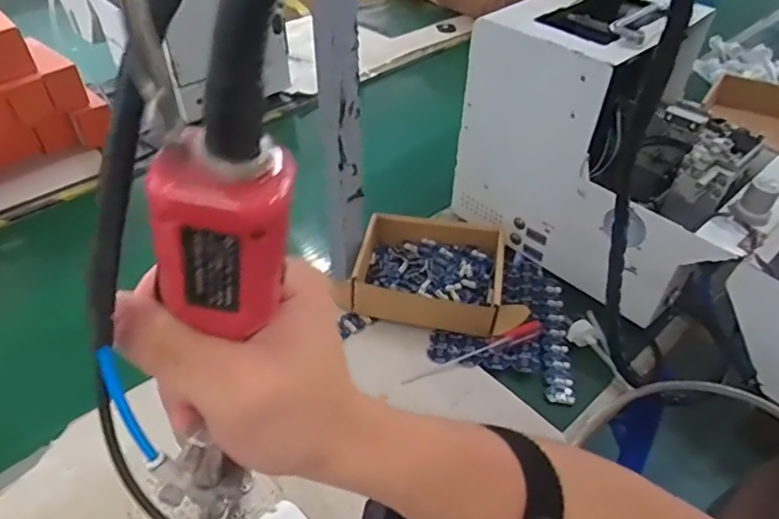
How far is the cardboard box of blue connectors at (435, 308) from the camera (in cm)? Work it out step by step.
Edge pixels: (332, 284), (529, 312)
Actual size: about 24.1 cm
Size in the image = sqrt((529 - 332)^2 + (312 - 284)^2) = 199 px
Focal length: about 570 px
Distance from the camera = focal length * actual size / size in the image = 570 * 24.1 / 199 = 69.0 cm
